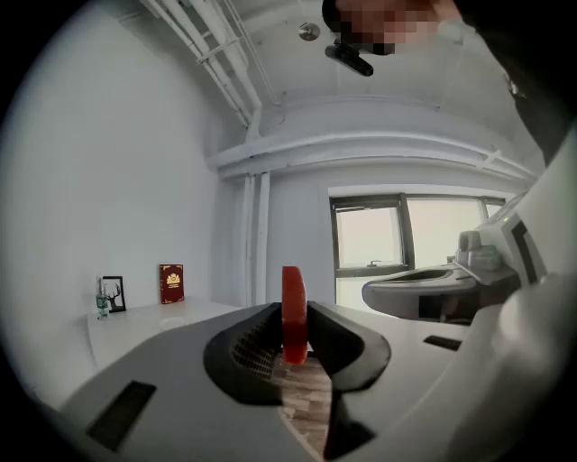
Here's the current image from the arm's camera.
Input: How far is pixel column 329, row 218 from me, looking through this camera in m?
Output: Around 1.251 m
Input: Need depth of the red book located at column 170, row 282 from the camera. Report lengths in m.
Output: Around 0.723 m
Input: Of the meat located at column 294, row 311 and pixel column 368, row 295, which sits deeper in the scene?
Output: Pixel column 368, row 295
